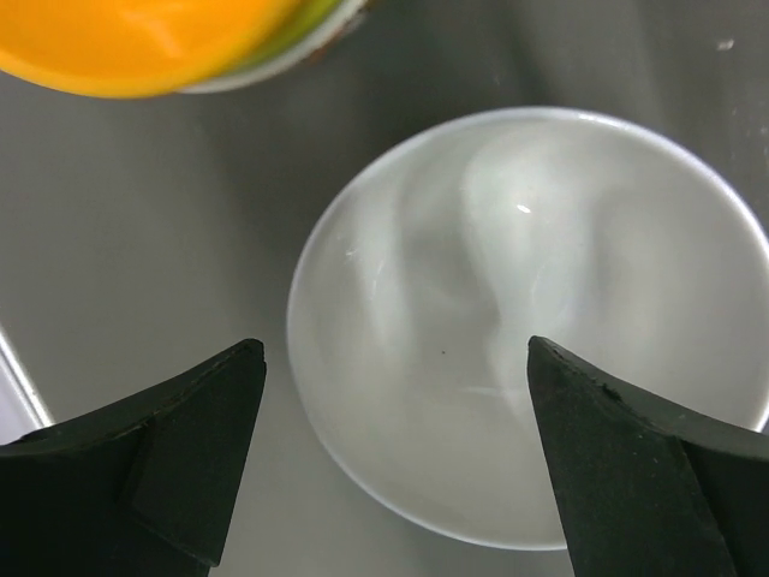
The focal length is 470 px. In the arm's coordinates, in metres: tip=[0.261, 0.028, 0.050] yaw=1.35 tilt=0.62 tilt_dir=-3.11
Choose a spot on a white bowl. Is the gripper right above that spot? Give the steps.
White bowl: pixel (529, 325)
Spot straight below the gripper: (409, 316)
Offset right in the picture ≈ 0.045 m
Offset up in the picture ≈ -0.002 m
Picture right, in the arm's axes = (cos(yaw), sin(yaw)) = (cos(1.35), sin(1.35)) = (0.219, 0.976)
Picture up, in the arm's axes = (-sin(yaw), cos(yaw)) = (-0.976, 0.219)
Move = offset right × picture right + offset up × picture up = 0.045 × (0.219, 0.976) + (-0.002) × (-0.976, 0.219) = (0.012, 0.043) m
Target = tip + move = (0.261, 0.028) + (0.012, 0.043) = (0.273, 0.071) m
Distance to move = √(0.012² + 0.043²) = 0.045 m
Lined up (within 0.02 m)? 0.045 ≥ 0.02, so no
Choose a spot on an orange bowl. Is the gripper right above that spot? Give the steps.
Orange bowl: pixel (132, 42)
Spot straight below the gripper: (409, 316)
Offset right in the picture ≈ -0.040 m
Offset up in the picture ≈ 0.080 m
Picture right, in the arm's axes = (cos(yaw), sin(yaw)) = (cos(1.35), sin(1.35)) = (0.219, 0.976)
Picture up, in the arm's axes = (-sin(yaw), cos(yaw)) = (-0.976, 0.219)
Move = offset right × picture right + offset up × picture up = -0.040 × (0.219, 0.976) + 0.080 × (-0.976, 0.219) = (-0.087, -0.022) m
Target = tip + move = (0.261, 0.028) + (-0.087, -0.022) = (0.174, 0.006) m
Distance to move = √((-0.087)² + (-0.022)²) = 0.090 m
Lined up (within 0.02 m)? 0.090 ≥ 0.02, so no
